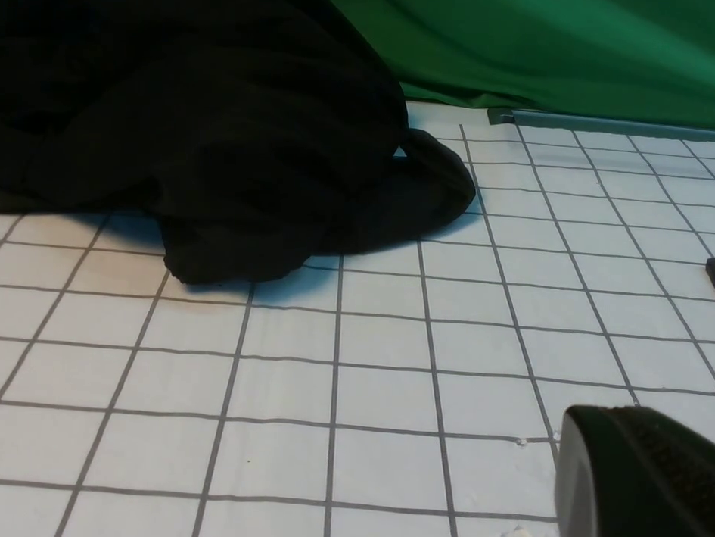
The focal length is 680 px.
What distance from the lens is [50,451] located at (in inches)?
10.96

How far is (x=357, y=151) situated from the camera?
16.35 inches

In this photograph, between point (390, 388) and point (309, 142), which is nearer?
point (390, 388)

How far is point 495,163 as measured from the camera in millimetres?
550

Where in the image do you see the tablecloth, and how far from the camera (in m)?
(295, 360), 0.335 m

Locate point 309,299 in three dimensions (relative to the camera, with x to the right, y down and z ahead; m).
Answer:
(-0.026, 0.017, 0.377)

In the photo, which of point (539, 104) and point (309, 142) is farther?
point (539, 104)

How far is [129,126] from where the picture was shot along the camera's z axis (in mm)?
402

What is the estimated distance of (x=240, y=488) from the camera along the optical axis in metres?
0.271

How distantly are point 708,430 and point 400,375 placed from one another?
0.480ft

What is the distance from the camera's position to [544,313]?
15.16 inches

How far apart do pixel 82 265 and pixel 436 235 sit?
0.215 metres

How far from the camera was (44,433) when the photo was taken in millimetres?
285

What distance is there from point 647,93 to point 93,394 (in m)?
0.545

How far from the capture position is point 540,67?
621 mm

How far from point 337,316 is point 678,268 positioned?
9.07 inches

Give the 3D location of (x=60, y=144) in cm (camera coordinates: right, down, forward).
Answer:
(-18.3, -7.7, 42.5)

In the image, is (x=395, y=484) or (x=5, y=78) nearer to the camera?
(x=395, y=484)
